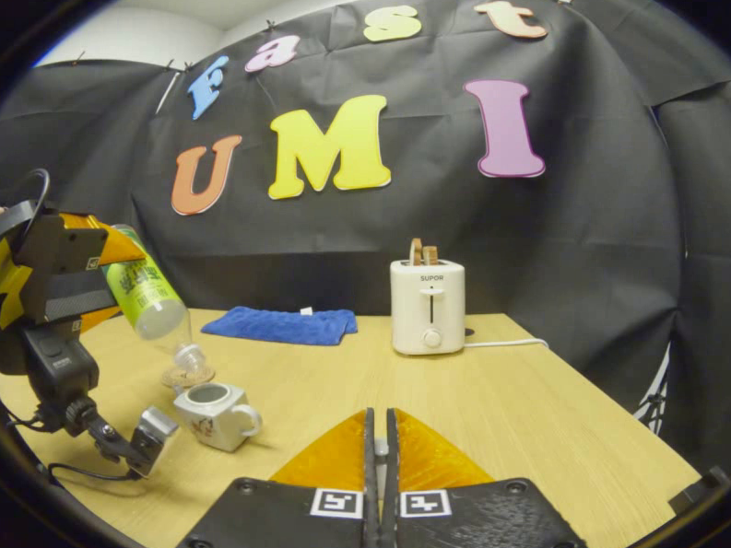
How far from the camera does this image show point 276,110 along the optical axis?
2.561 feet

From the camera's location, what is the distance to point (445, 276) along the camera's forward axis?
1.471 feet

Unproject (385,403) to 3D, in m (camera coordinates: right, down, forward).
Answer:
(0.022, 0.177, 0.320)

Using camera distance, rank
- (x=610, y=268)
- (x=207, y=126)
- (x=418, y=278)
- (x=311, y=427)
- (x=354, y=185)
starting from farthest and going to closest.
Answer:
(x=207, y=126) → (x=354, y=185) → (x=610, y=268) → (x=418, y=278) → (x=311, y=427)

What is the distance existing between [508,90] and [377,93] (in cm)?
35.5

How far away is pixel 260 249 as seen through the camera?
0.802 m

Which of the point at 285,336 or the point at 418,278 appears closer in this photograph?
the point at 418,278

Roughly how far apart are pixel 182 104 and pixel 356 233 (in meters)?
1.150

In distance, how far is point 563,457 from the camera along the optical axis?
161mm

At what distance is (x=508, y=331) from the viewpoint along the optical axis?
0.560 meters

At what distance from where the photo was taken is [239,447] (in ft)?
0.719

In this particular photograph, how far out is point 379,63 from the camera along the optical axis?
2.183 feet

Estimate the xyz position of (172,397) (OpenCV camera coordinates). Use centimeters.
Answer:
(-26.7, 18.6, 30.0)

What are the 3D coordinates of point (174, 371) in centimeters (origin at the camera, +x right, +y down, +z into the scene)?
(-31.4, 17.5, 37.6)

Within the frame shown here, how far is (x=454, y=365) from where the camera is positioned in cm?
42.2

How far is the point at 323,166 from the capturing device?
2.431 feet

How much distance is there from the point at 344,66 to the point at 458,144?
50.4cm

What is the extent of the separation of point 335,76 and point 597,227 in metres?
0.879

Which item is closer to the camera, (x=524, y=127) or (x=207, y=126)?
(x=524, y=127)

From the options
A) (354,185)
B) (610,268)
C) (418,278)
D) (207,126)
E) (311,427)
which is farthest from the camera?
(207,126)

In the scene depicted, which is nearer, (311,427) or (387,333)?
(311,427)

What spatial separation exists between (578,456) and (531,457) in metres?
0.047

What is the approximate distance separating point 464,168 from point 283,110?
60.5cm
